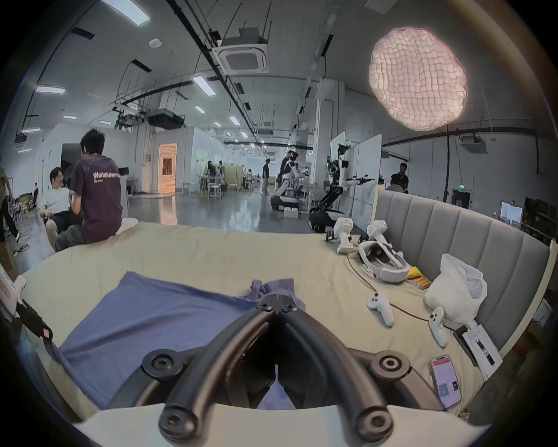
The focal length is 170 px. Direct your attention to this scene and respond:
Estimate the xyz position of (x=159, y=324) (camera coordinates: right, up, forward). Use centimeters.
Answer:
(-29.5, -24.8, 28.7)

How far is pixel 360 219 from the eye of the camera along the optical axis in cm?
293.9

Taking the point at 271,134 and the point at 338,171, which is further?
the point at 271,134

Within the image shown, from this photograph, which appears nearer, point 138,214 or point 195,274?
point 195,274

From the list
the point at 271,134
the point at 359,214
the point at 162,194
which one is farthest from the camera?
the point at 271,134

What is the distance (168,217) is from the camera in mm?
3074

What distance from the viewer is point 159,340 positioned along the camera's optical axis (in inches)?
9.64

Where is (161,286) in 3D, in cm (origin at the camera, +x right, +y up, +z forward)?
(-37.7, -20.1, 41.8)

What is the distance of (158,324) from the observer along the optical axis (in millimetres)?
285

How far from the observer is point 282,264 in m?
0.674

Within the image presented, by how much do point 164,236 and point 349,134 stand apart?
7212mm

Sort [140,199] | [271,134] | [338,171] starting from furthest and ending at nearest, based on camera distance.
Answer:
[271,134]
[140,199]
[338,171]

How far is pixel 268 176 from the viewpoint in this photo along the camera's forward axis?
6.603m

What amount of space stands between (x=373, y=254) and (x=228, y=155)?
7.397 metres

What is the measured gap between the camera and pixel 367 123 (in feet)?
18.592

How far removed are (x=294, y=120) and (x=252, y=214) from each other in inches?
223.20

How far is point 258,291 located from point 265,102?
26.579ft

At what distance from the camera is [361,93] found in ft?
16.009

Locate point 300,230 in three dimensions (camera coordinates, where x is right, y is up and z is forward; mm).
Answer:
(350, -119, 2766)

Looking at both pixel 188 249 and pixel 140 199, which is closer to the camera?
pixel 188 249

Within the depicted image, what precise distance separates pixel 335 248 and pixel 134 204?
19.282 feet

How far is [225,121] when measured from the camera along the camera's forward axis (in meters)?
6.428

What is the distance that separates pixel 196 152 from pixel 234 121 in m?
2.212
